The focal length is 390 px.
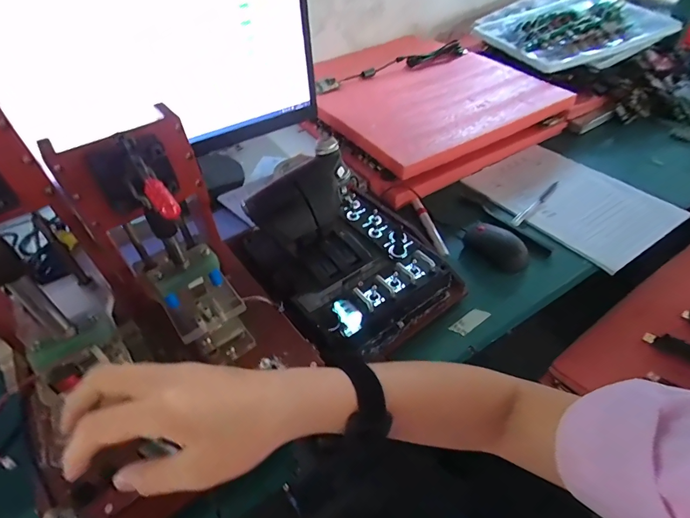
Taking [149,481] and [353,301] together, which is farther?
[353,301]

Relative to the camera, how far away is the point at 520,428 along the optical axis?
0.326 meters

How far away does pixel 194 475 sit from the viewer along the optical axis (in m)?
0.221

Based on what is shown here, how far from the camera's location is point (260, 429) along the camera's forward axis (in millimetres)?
242

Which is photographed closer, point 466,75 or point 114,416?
point 114,416

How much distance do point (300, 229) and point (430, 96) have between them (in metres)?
0.403

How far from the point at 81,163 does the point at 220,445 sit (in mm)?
238

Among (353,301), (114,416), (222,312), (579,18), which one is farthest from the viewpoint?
(579,18)

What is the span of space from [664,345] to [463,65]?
1.997 feet

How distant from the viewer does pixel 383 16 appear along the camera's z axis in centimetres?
91.2

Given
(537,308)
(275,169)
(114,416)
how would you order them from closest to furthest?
(114,416) → (537,308) → (275,169)

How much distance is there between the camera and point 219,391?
0.792ft

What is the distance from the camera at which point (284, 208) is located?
482 millimetres

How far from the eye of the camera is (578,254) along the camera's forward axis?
570mm

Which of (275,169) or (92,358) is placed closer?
(92,358)

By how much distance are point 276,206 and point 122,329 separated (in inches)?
8.45

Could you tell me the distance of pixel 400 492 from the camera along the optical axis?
0.616 metres

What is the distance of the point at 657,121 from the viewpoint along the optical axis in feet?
2.635

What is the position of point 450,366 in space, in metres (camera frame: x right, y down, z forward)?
(0.093, 0.095, 0.345)

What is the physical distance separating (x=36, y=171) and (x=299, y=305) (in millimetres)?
269

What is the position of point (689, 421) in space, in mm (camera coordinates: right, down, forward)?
(212, 100, 241)

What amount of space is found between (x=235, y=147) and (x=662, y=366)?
2.608 feet

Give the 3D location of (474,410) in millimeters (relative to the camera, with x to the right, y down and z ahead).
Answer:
(112, 131, 337)
